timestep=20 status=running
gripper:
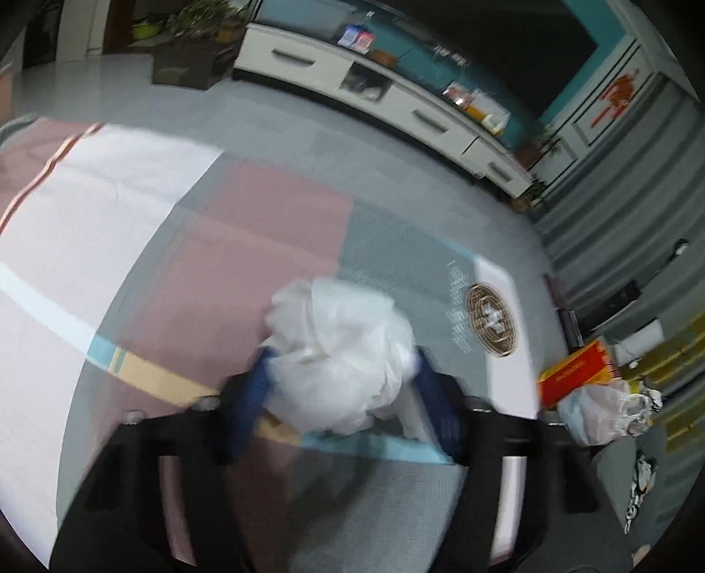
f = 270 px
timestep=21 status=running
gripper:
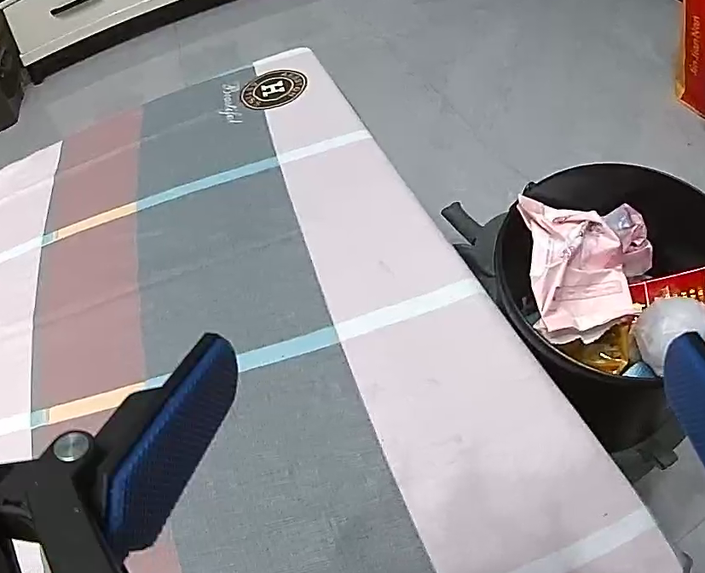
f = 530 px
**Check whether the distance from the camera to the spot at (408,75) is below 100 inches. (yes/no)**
yes

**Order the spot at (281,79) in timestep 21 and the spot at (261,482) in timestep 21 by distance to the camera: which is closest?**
the spot at (261,482) in timestep 21

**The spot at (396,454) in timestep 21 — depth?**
around 12.7 inches

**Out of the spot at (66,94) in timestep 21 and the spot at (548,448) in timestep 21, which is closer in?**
the spot at (548,448) in timestep 21

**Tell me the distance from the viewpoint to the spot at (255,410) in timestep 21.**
around 14.0 inches

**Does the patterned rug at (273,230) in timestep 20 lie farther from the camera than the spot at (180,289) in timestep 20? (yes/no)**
yes

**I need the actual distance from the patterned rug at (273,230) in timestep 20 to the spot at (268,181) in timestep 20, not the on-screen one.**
around 2.0 inches

